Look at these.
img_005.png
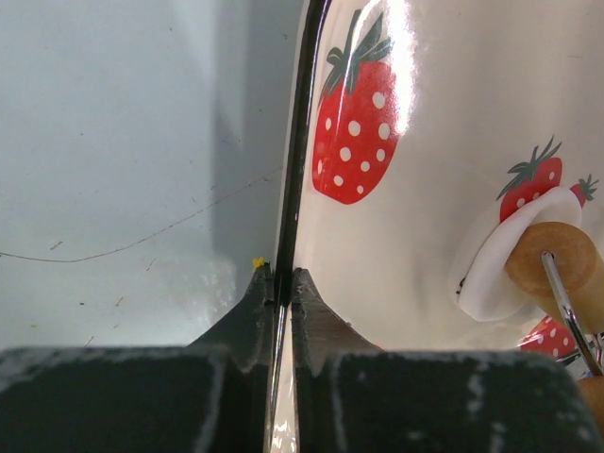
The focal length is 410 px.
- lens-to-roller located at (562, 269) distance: 8.3in
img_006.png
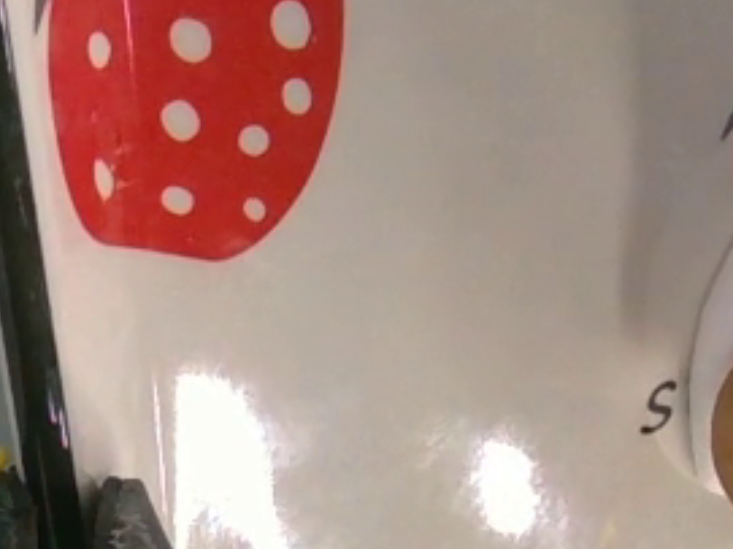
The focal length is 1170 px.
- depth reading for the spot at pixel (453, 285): 6.9in
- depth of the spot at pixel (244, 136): 5.6in
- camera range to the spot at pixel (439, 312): 6.9in
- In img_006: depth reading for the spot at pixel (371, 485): 7.2in
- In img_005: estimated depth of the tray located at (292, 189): 5.5in
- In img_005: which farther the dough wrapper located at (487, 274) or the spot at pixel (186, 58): the dough wrapper located at (487, 274)
